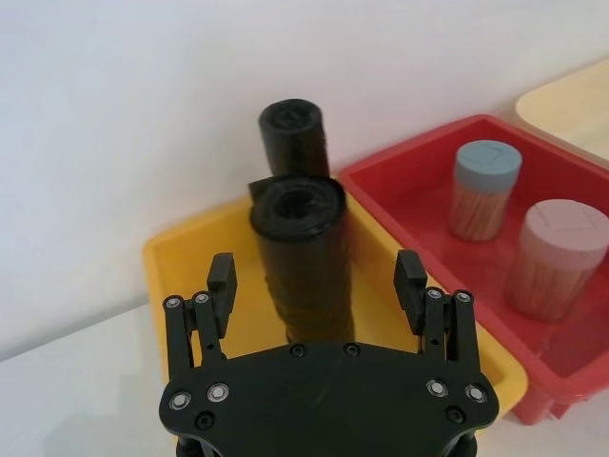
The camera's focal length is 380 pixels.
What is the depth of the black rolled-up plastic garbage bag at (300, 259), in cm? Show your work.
True size ≈ 4.3 cm
Opposite edges: (262, 262), (349, 256)
Size in the image = sqrt((349 - 262)^2 + (262 - 256)^2) = 87 px
Distance from the camera = focal length * true size / size in the image = 380 * 4.3 / 87 = 18.8 cm
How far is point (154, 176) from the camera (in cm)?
29.8
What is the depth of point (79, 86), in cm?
23.9
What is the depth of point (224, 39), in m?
0.259
